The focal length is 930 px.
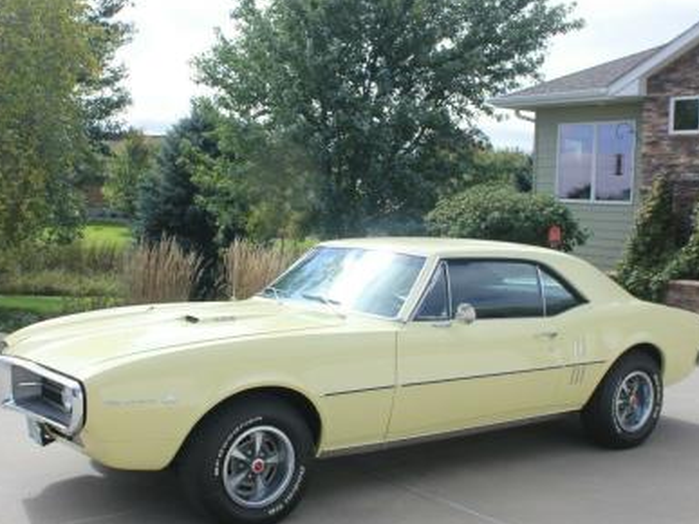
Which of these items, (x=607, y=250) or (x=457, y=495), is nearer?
(x=457, y=495)

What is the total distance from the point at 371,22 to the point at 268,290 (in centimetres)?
1340

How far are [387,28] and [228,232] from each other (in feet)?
19.7

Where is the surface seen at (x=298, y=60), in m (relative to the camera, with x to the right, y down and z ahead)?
(-1.00, -3.99, 18.47)

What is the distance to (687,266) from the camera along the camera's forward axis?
46.6 feet

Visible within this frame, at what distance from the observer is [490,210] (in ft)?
47.9

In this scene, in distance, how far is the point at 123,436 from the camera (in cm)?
433

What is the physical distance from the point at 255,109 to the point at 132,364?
51.2 feet

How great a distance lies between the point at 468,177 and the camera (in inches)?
799

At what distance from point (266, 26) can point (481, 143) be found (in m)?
5.30

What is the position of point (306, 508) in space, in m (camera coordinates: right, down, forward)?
(-0.24, 1.34, 5.03)

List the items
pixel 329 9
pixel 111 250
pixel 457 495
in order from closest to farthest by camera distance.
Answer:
pixel 457 495, pixel 329 9, pixel 111 250

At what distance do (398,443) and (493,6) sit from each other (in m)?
16.5

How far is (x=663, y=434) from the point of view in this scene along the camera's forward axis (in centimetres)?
691

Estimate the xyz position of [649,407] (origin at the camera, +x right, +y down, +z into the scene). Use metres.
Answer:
(2.11, 1.03, 6.57)

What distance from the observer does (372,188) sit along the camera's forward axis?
19.1 m

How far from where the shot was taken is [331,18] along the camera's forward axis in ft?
60.1

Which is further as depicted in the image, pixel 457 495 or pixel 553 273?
pixel 553 273

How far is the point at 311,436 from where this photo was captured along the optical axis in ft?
16.1

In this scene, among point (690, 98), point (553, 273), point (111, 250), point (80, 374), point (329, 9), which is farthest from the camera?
point (111, 250)

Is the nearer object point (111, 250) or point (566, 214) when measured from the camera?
point (566, 214)

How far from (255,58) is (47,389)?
593 inches

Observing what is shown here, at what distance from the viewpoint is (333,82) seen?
1849 cm
